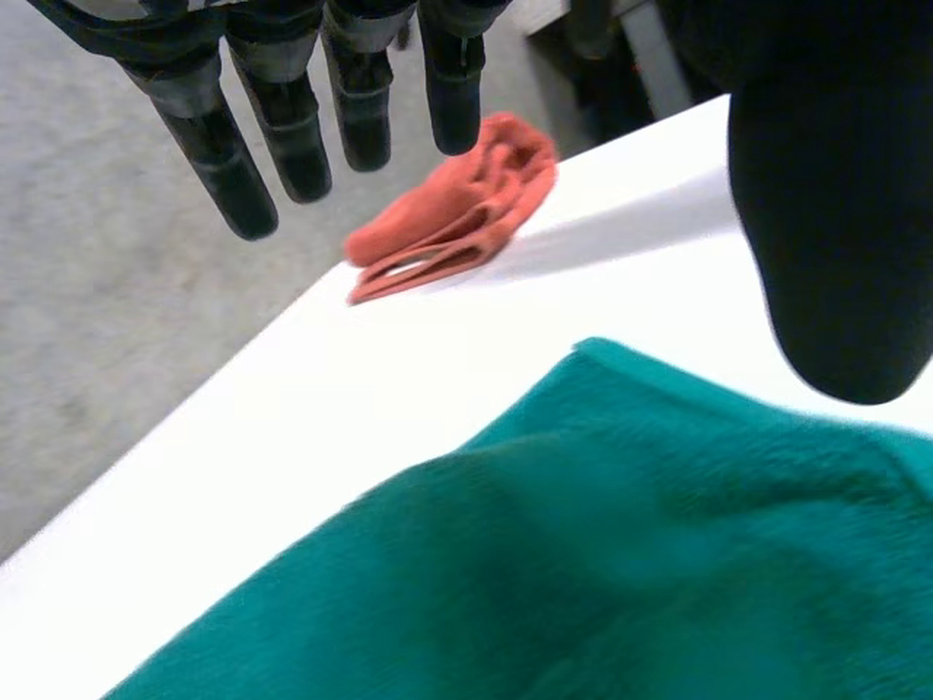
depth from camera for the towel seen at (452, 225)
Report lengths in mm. I'd estimate 537 mm.
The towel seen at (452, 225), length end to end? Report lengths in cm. My estimate is 26.8 cm.
